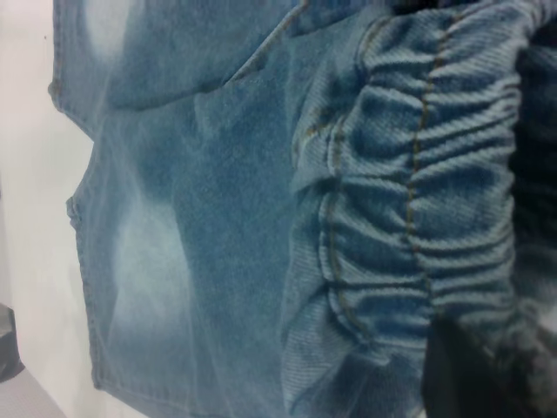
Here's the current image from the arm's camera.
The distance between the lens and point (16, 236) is 0.848 m.
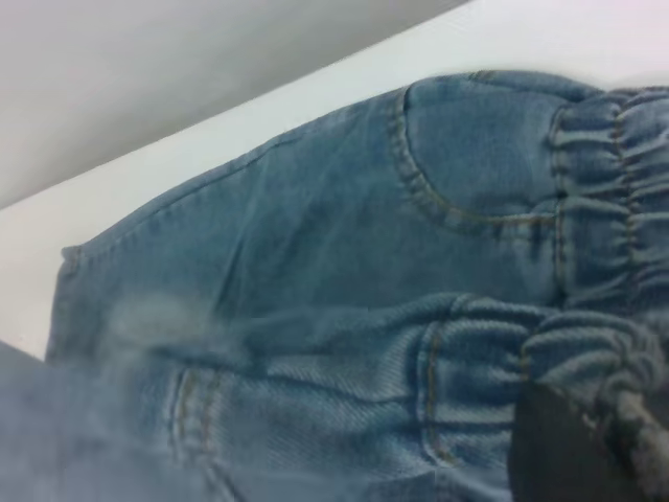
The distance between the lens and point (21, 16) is 0.410 m.
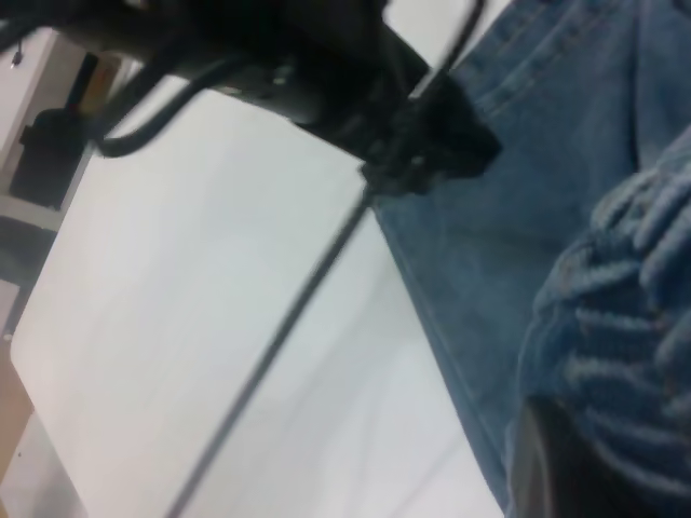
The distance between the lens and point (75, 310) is 0.775 m.
